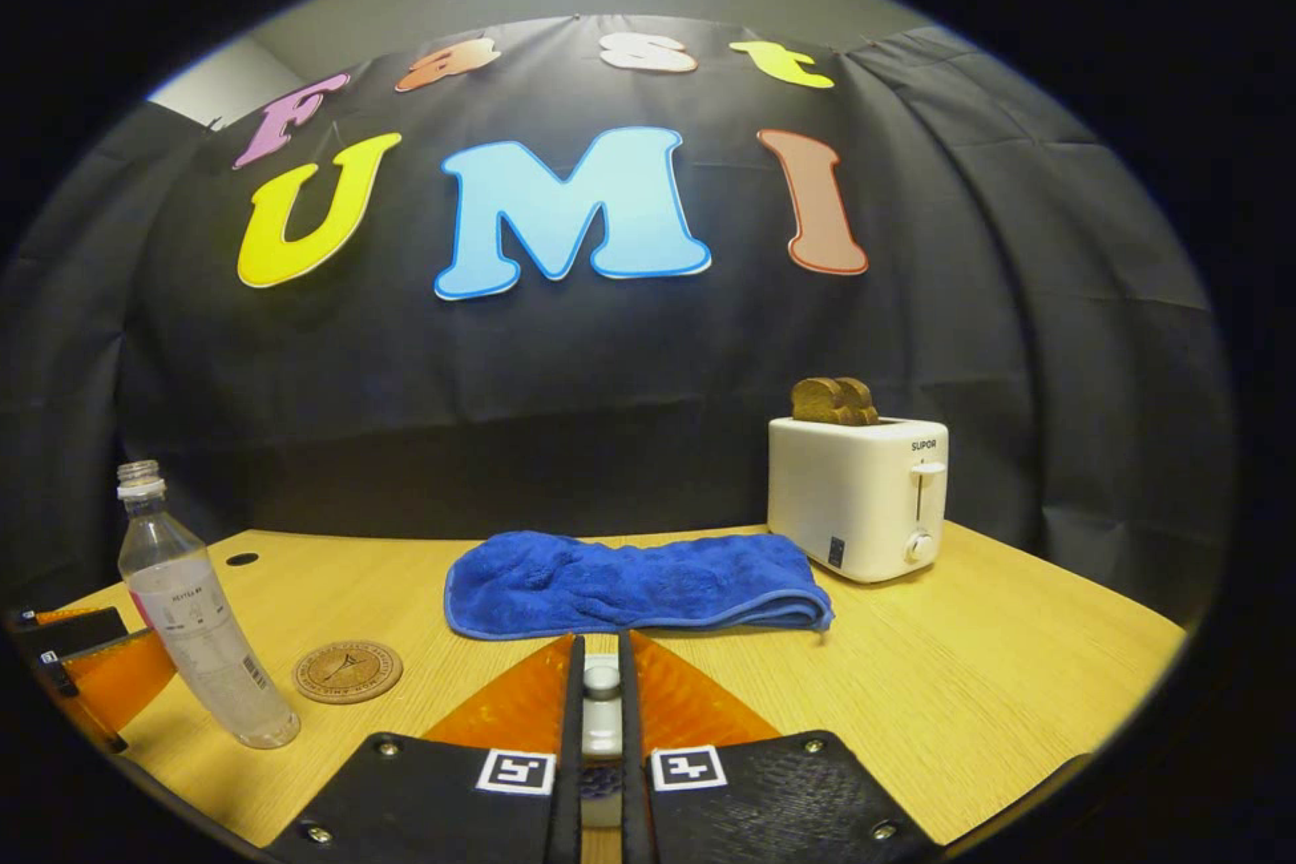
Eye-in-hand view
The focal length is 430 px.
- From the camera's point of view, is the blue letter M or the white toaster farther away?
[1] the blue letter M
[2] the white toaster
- 1
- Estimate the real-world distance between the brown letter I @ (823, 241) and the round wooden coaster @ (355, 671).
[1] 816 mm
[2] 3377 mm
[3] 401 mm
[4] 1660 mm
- 1
